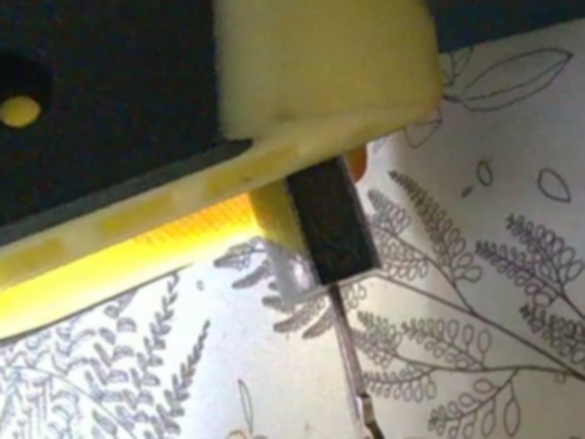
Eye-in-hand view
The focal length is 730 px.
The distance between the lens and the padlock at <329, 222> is 0.083 m.
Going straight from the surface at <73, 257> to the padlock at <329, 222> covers 0.028 m.
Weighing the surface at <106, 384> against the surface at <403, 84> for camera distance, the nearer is the surface at <403, 84>.
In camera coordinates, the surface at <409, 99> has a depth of 0.080 m.
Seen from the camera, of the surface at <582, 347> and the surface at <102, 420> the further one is the surface at <102, 420>.
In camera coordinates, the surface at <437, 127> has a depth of 0.123 m.
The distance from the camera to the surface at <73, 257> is 0.070 m.
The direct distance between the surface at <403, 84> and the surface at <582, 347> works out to 0.042 m.
